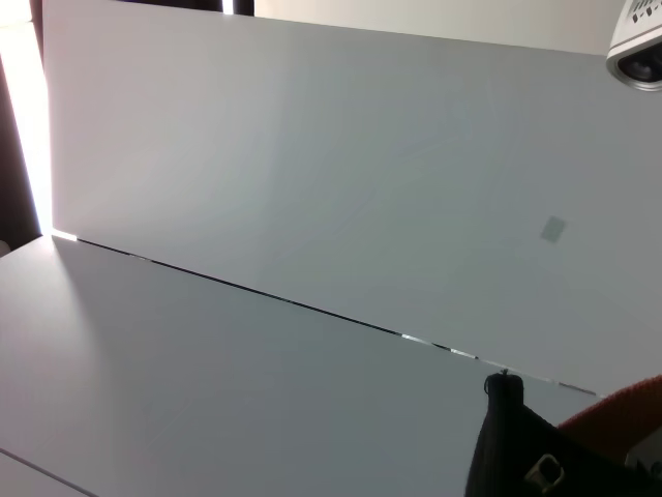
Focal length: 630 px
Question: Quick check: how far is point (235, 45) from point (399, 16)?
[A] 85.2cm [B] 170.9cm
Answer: A

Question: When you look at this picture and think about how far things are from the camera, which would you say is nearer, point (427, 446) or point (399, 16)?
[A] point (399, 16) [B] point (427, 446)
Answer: B

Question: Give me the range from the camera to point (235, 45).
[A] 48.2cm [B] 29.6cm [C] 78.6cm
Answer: C

